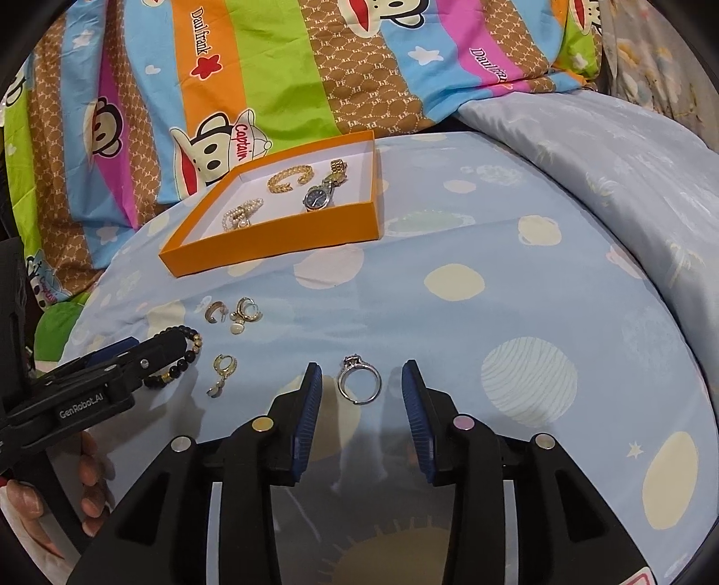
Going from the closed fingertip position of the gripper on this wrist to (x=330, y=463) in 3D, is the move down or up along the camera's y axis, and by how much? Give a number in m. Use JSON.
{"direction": "down", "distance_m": 0.033}

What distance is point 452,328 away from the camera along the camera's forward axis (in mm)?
137

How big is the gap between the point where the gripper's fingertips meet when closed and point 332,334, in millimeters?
34

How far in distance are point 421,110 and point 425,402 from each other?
424mm

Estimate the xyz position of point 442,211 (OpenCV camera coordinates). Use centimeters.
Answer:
(6.4, -7.2, 20.6)

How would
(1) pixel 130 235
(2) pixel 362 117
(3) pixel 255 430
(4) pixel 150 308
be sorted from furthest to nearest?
(1) pixel 130 235 > (2) pixel 362 117 > (4) pixel 150 308 > (3) pixel 255 430

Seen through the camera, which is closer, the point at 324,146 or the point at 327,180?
the point at 327,180

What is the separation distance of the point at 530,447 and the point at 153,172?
0.717 m

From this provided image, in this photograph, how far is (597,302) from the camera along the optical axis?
0.398 feet

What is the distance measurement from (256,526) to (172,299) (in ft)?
0.765

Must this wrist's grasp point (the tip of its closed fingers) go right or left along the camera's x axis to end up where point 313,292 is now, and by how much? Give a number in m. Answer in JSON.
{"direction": "left", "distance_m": 0.031}

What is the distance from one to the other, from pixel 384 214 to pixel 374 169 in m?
0.054

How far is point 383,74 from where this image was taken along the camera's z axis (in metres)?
0.375

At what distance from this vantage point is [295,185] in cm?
30.5

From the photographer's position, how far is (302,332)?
157mm

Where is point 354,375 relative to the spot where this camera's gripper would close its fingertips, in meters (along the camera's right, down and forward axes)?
(-0.004, -0.001, 0.003)

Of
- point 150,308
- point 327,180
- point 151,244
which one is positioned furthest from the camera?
point 151,244

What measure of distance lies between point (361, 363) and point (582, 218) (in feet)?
0.684

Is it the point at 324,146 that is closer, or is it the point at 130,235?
the point at 324,146

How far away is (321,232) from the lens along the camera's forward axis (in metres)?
0.195

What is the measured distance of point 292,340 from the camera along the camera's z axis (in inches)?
6.11

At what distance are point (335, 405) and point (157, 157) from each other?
64.6 centimetres

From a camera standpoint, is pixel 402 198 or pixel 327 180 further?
pixel 327 180

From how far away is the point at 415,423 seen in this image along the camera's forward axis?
0.289 feet

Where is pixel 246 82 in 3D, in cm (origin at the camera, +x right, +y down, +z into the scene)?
(-21.9, -42.0, 37.4)

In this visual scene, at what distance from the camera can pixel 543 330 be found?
4.81 inches

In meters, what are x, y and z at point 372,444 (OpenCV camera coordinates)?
(0.005, 0.061, 0.108)
